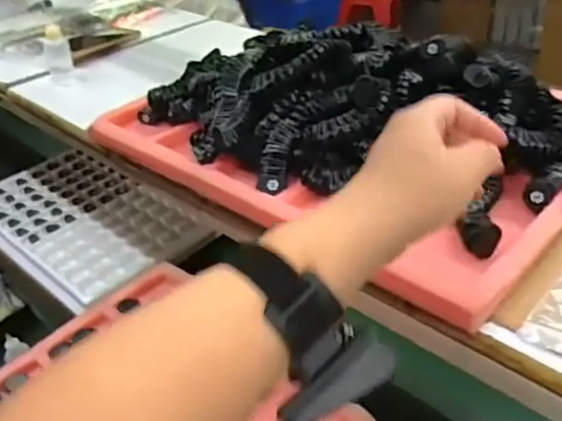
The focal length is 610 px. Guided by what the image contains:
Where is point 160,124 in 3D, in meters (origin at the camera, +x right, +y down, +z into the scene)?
(-0.143, -0.103, 0.712)

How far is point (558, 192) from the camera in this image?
52.6 centimetres

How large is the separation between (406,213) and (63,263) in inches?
36.13

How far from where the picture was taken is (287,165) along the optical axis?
57.8cm

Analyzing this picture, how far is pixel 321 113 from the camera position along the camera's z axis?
1.879 ft

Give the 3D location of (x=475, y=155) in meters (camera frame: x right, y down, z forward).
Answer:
(0.111, -0.032, 0.351)

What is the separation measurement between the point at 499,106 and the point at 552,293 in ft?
0.634

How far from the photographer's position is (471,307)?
433 mm

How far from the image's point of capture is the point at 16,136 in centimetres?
169.9

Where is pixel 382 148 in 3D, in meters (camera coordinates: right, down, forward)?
(0.058, -0.036, 0.348)

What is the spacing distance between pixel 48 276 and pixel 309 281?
2.936ft

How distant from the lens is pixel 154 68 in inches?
38.76

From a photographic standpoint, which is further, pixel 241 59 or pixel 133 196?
pixel 133 196

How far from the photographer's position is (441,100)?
0.376 meters

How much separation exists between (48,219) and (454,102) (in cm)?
101.9

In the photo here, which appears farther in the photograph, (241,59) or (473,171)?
(241,59)

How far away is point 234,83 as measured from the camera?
2.102ft

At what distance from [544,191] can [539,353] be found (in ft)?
0.515

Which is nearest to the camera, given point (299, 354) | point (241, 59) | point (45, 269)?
point (299, 354)

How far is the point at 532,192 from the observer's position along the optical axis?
52.2 cm

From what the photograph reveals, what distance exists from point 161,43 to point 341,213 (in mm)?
743

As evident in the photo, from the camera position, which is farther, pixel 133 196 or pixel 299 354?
pixel 133 196

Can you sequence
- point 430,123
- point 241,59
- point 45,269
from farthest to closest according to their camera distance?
point 45,269 → point 241,59 → point 430,123
